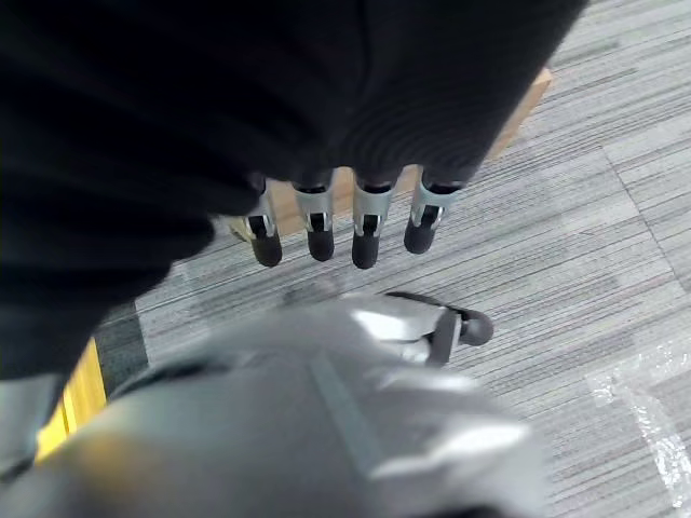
Depth-wise, of the spot at pixel column 54, row 39 and the spot at pixel column 220, row 183, the nearer is the spot at pixel column 54, row 39.
The depth of the spot at pixel column 632, row 458 exceeds that of the spot at pixel column 501, row 67 by 47 centimetres.
The distance between the lens and the spot at pixel column 550, row 111 is 66 centimetres.
Out of the spot at pixel column 262, row 393 and the spot at pixel column 136, row 488, closest to the camera is the spot at pixel column 136, row 488.
Between the spot at pixel column 220, row 183 and the spot at pixel column 501, row 67, the distance is 6 centimetres.
